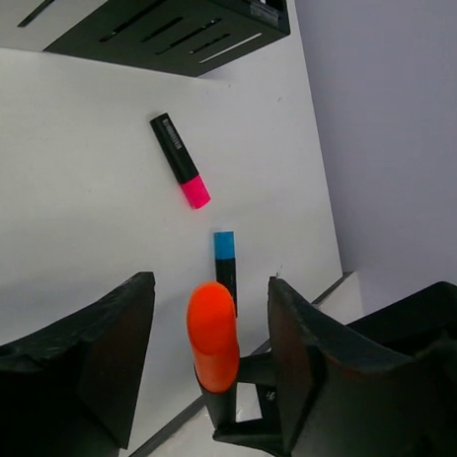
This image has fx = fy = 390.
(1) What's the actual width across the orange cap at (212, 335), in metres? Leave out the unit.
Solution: 0.017
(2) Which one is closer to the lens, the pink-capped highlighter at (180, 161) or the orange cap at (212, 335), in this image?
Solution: orange cap
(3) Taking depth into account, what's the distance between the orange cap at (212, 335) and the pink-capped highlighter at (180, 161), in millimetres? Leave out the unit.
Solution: 303
